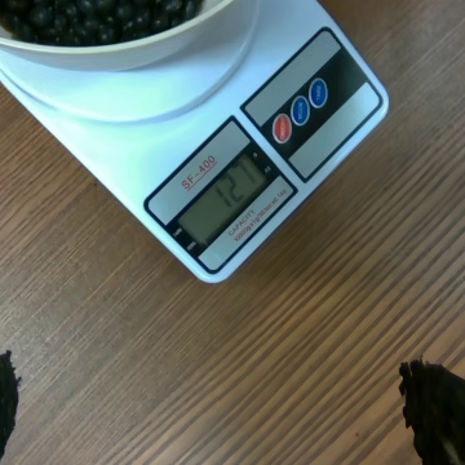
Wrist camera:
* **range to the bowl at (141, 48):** 13.9 centimetres
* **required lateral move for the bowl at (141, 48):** left
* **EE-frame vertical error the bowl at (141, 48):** 6.6 centimetres up
